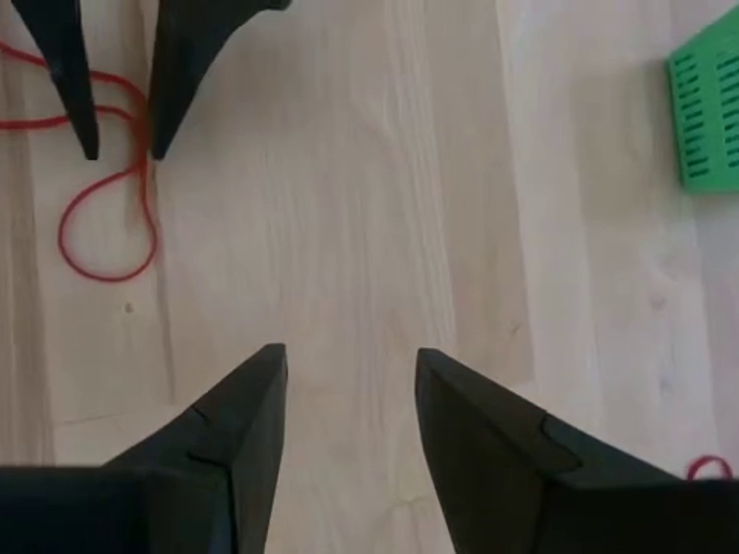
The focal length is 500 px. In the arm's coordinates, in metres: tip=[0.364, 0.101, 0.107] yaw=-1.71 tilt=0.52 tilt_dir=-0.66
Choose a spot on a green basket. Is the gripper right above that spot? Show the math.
Green basket: at (728, 106)
Spot straight below the gripper: (261, 345)
Error right in the picture ≈ 0.259 m
Error up in the picture ≈ 0.130 m
Picture right, in the arm's axes = (cos(yaw), sin(yaw)) = (cos(-1.71), sin(-1.71)) = (-0.139, -0.990)
Picture up, in the arm's axes = (-sin(yaw), cos(yaw)) = (0.990, -0.139)
Move = error right × picture right + error up × picture up = 0.259 × (-0.139, -0.990) + 0.130 × (0.990, -0.139) = (0.093, -0.274) m
Goal = tip + move = (0.364, 0.101) + (0.093, -0.274) = (0.457, -0.173) m
Length of the move = √(0.093² + (-0.274)²) = 0.289 m
Lined up (within 0.02 m)? 0.289 ≥ 0.02, so no
